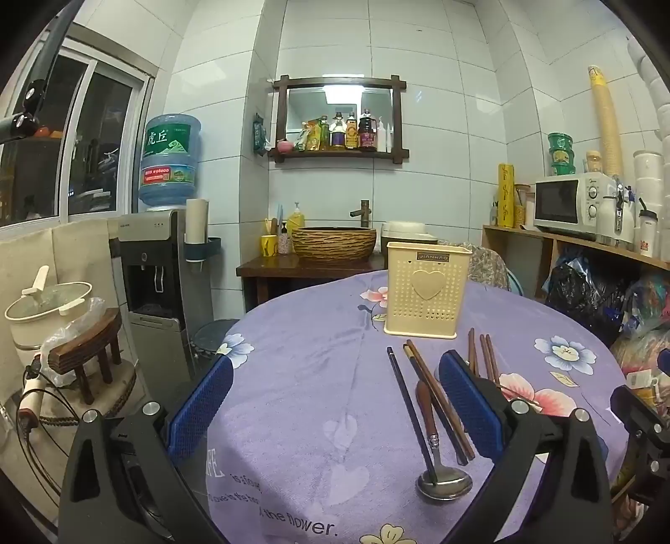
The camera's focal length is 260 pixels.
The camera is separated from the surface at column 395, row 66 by one thousand one hundred thirty-six millimetres.
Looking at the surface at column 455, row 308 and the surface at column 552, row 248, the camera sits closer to the surface at column 455, row 308.
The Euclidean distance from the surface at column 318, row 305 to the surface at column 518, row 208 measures one thousand two hundred forty-two millimetres.
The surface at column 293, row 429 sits two hundred twenty-four millimetres from the camera.
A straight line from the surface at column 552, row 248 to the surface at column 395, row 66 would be one thousand three hundred seventy-one millimetres long.
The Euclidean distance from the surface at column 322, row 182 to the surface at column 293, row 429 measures one thousand three hundred twenty-four millimetres.
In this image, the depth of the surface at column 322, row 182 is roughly one thousand three hundred fifty-one millimetres.
